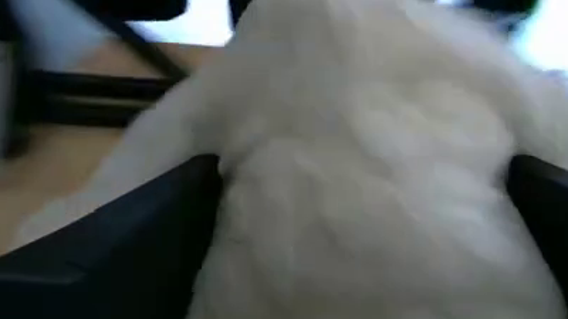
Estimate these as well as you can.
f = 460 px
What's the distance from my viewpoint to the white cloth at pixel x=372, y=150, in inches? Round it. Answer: ~3 inches
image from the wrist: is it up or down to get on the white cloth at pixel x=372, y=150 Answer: up
